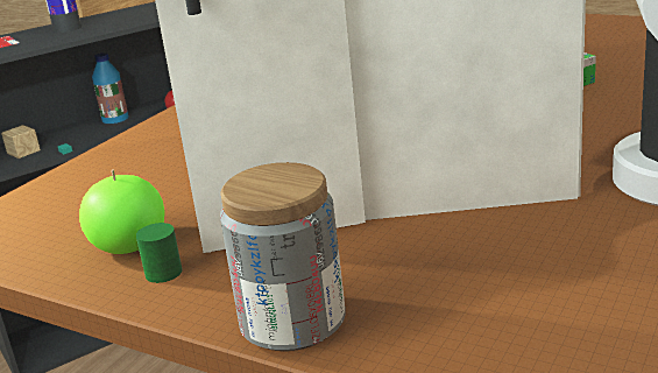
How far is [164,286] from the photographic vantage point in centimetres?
71.9

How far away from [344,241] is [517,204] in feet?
0.572

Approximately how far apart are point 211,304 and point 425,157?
0.238 meters

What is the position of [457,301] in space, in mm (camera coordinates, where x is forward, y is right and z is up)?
(651, 102, -92)

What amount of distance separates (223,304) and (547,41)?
1.192 ft

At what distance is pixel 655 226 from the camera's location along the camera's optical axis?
720 millimetres

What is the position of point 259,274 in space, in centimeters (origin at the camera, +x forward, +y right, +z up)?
(58.3, -5.0, -6.2)

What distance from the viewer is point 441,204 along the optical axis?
0.782m

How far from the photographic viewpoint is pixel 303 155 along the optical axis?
737mm

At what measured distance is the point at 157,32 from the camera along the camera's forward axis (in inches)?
79.00

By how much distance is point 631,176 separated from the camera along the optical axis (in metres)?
0.758

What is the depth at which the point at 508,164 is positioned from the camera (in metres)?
0.765

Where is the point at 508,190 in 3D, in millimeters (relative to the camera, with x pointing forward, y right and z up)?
(777, 172, -4)

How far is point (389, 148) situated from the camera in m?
0.756

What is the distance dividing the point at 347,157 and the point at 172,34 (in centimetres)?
19.1

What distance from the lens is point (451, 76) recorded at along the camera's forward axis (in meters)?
0.726
